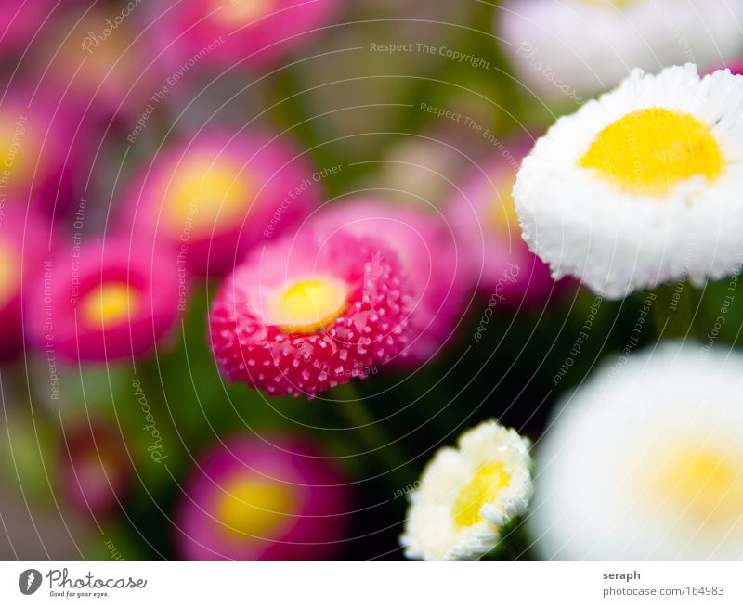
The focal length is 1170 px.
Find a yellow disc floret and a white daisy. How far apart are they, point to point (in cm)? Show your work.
Yellow disc floret: pixel (654, 152), depth ≈ 12.5 cm
White daisy: pixel (469, 495), depth ≈ 12.9 cm
Difference across the image ≈ 4.2 cm
Depth difference = 12.9 − 12.5 = 0.4 cm
Straight-line distance = √(difference across the image² + depth difference²) = √(4.2² + 0.4²) = 4.2 cm
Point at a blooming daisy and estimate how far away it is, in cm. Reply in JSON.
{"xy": [310, 314], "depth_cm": 13.3}
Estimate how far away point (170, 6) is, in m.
0.147
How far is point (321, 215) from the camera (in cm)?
13.8
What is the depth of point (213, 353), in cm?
13.5
